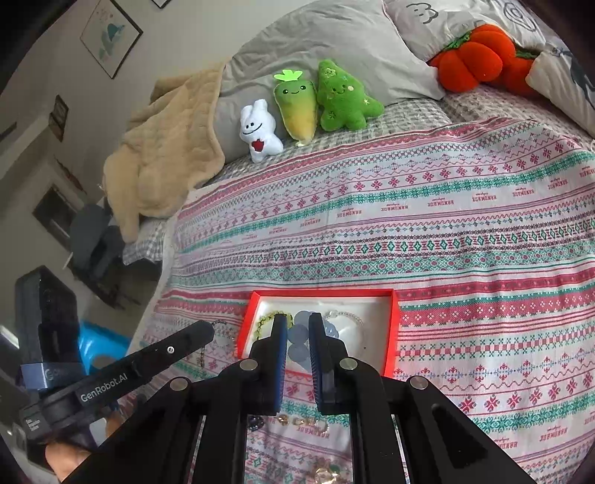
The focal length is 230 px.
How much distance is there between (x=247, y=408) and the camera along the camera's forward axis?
0.213 ft

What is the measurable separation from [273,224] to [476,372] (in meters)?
0.397

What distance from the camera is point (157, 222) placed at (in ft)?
3.019

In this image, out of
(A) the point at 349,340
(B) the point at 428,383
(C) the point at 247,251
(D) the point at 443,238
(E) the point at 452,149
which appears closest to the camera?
(B) the point at 428,383

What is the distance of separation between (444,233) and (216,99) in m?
0.814

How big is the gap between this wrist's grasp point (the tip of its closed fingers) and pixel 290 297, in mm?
146

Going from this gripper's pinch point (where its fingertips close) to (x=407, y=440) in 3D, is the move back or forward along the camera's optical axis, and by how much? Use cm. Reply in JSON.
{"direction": "back", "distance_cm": 7.9}

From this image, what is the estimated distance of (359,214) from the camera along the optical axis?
12.95 inches

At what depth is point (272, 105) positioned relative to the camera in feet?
1.775

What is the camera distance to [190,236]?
597 millimetres

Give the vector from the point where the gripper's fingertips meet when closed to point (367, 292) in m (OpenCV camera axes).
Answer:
(0.067, -0.006, 0.090)

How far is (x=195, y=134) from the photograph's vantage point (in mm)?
694

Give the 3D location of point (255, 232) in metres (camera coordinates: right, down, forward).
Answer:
(-0.086, -0.057, 0.451)

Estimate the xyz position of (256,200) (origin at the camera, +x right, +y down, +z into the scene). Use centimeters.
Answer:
(-9.1, -13.2, 47.5)

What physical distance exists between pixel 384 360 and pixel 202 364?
27.4 cm

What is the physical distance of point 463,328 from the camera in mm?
185

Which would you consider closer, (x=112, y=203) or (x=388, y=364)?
(x=388, y=364)

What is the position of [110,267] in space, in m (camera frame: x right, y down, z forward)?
(-1.408, 0.047, 1.289)

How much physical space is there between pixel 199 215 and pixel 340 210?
1.379 ft

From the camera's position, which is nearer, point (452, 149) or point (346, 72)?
point (452, 149)

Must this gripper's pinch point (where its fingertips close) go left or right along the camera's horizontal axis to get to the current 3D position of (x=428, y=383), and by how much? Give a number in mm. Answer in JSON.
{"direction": "right", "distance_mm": 45}

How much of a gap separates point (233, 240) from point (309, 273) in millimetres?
228

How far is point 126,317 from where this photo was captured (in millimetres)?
1413

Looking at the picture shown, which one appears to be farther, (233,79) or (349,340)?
(233,79)

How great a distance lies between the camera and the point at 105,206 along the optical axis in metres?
1.097

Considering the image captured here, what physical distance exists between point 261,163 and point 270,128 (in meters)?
0.107

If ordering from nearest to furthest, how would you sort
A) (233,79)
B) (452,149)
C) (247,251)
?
(452,149)
(247,251)
(233,79)
